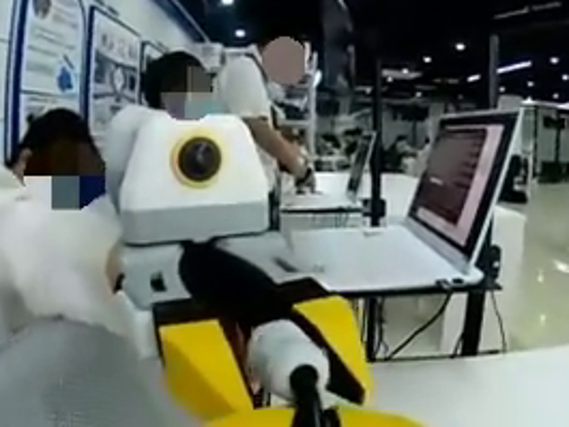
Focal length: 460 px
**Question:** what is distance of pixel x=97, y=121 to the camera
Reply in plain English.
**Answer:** Relative to the camera, pixel x=97, y=121 sits at a depth of 243 centimeters.

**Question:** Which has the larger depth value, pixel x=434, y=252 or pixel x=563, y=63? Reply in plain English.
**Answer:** In terms of distance to the camera, between pixel x=434, y=252 and pixel x=563, y=63 the larger belongs to pixel x=563, y=63.

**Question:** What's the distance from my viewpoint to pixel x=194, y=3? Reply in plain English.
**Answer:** Pixel x=194, y=3 is at a depth of 403 centimeters.

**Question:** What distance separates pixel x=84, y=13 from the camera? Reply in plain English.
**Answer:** Pixel x=84, y=13 has a depth from the camera of 216 centimeters.

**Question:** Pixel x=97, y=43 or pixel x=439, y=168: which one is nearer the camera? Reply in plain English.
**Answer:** Between pixel x=97, y=43 and pixel x=439, y=168, the one more in the foreground is pixel x=439, y=168.

